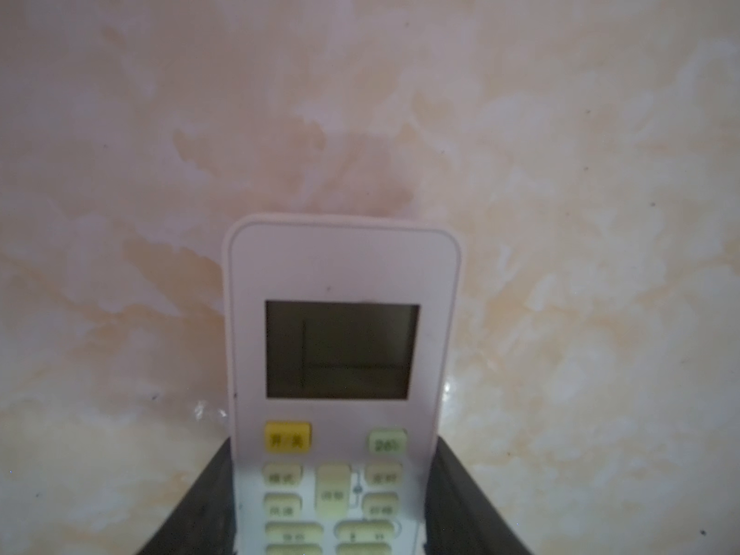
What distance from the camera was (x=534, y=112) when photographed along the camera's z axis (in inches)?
3.48

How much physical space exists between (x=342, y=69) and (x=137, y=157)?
0.052 m

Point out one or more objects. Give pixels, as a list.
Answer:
- grey screen (341, 336)

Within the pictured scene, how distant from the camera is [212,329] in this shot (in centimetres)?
8.3

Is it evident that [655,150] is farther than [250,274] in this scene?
Yes

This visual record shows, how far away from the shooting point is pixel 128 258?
0.072 meters

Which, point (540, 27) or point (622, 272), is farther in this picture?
point (622, 272)

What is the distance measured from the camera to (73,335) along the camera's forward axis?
7.4 cm

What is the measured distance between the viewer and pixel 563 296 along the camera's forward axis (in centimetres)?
11.0

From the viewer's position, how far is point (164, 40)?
6.2 cm

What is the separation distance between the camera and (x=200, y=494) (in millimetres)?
65

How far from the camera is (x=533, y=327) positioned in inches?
4.36

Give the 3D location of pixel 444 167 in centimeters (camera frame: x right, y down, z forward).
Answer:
(1.9, -2.8, 8.6)

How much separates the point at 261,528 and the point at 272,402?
0.038m

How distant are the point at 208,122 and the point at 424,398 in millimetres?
81

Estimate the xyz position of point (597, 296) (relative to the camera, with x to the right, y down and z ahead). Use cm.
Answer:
(7.4, 0.6, 11.3)

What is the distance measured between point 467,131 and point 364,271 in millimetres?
47

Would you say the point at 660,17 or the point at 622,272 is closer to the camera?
the point at 660,17
